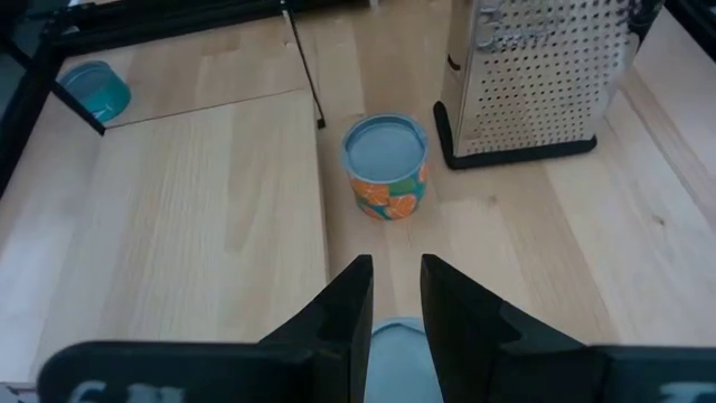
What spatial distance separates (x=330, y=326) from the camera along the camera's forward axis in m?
0.06

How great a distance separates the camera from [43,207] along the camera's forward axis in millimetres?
355

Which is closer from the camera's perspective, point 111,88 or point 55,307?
point 55,307

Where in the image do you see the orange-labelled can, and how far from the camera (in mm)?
[385,166], 264 mm

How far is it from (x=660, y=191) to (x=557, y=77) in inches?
5.11

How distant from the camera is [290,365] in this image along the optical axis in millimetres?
35

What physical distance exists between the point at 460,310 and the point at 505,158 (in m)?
0.26

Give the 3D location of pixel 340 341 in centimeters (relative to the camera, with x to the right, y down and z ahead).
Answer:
(-0.3, 2.2, 5.8)

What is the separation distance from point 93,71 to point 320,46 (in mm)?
244

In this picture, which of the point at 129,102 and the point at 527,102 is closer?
the point at 527,102

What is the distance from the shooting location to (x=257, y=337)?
8.69 inches

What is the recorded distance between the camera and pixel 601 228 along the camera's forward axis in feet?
0.89

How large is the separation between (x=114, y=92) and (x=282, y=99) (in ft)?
0.69

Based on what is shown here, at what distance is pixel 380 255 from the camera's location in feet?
0.93

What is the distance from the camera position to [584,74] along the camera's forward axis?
0.25 meters

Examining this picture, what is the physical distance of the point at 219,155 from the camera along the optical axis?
0.972 feet

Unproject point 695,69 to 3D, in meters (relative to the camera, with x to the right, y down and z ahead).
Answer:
(0.312, -0.127, 0.336)

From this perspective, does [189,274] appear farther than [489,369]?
Yes
